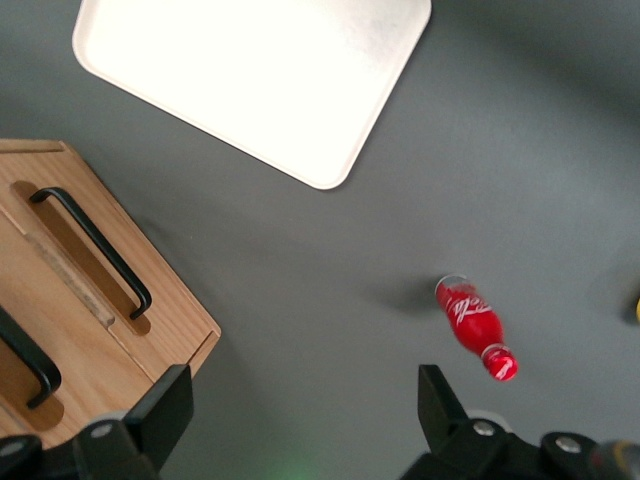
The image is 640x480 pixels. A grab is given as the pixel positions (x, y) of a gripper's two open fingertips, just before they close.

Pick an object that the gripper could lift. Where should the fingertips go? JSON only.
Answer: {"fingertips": [[457, 354], [526, 339]]}

